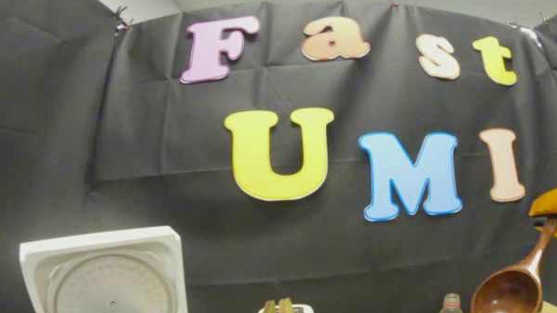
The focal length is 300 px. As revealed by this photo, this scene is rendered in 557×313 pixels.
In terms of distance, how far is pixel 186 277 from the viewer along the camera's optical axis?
0.88m

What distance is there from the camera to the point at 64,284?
11.26 inches

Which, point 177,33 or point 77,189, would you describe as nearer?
point 77,189

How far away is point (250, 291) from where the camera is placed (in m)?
0.86

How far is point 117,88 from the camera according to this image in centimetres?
103.5

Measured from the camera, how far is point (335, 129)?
961mm

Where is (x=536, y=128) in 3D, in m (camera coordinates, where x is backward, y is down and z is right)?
(-0.869, -0.195, 1.020)

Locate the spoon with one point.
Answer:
(508, 301)

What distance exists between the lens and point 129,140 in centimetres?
98.1

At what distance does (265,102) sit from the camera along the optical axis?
99.8 centimetres

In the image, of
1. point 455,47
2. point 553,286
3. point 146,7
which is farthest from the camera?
point 146,7

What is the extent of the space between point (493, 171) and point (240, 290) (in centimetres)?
102.0

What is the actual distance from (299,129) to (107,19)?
1050 mm

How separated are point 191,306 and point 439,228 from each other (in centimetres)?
89.9

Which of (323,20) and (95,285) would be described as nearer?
(95,285)

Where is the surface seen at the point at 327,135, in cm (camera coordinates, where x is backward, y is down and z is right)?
(-95.6, -8.0, 15.7)

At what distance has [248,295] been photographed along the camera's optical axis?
862 millimetres

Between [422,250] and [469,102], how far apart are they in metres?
0.66
